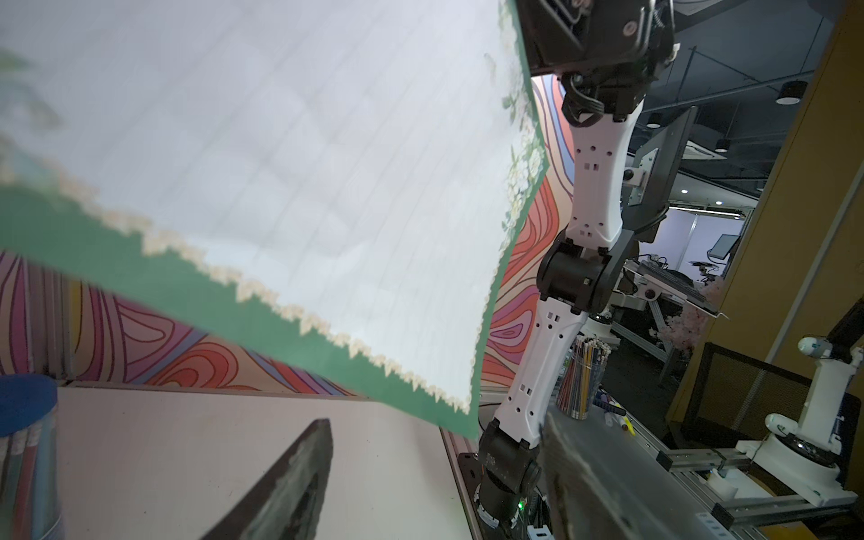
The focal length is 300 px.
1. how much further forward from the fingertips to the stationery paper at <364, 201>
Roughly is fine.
2 centimeters in the pointing direction.
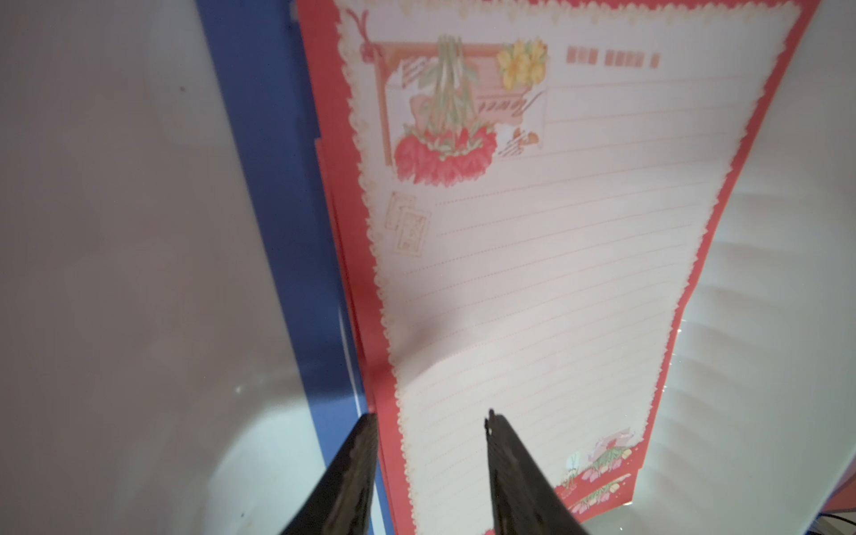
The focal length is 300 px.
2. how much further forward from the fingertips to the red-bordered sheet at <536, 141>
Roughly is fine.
4 centimeters in the pointing direction.
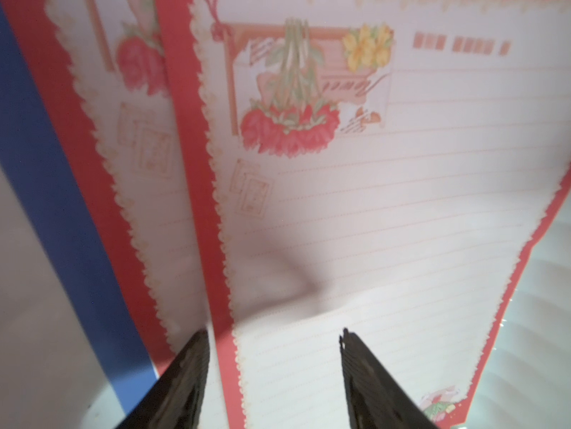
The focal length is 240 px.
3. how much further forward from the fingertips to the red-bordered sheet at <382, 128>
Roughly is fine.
2 centimeters in the pointing direction.
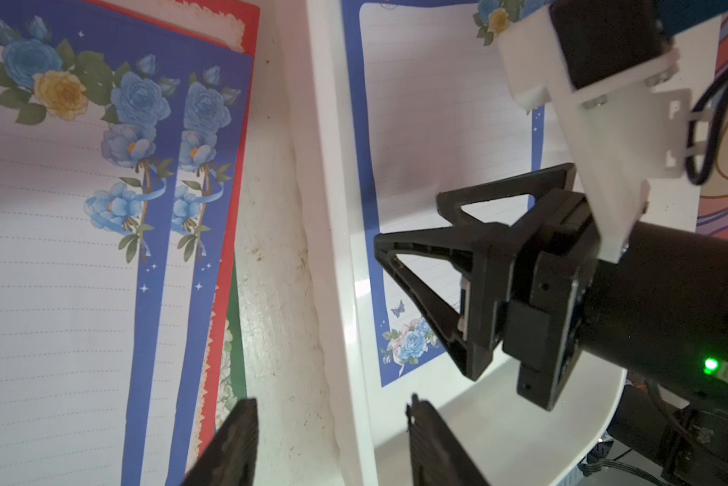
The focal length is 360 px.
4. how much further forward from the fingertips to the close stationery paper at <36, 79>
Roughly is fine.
8 centimeters in the pointing direction.
